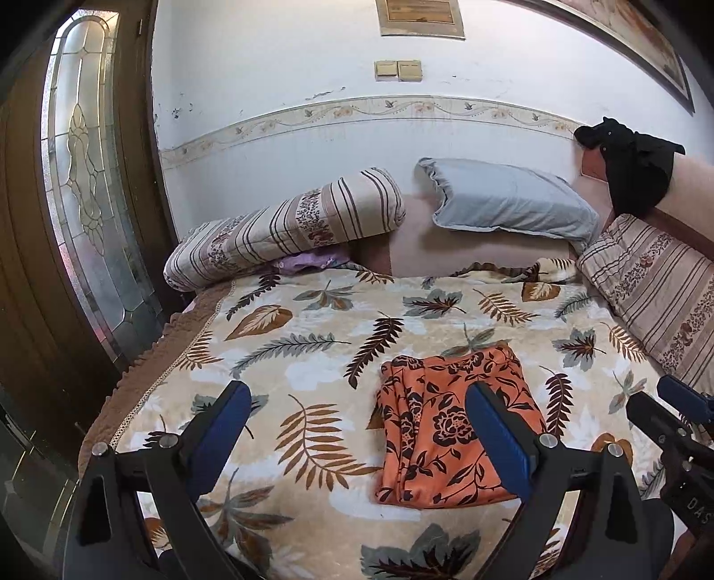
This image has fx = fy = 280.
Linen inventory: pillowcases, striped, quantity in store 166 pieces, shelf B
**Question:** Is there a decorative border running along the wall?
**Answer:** Yes, there is.

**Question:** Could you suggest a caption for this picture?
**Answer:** Robot grippers reach toward a folded orange cloth with a black floral pattern on a leaf-print bedspread.

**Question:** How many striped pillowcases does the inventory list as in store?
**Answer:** The inventory lists 166 pieces in store.

**Question:** At what distance from the camera does pixel x=468, y=151 appear? No need to be exact.
**Answer:** 85 centimeters

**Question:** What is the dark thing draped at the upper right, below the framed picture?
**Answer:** It is a piece of black cloth or clothing.

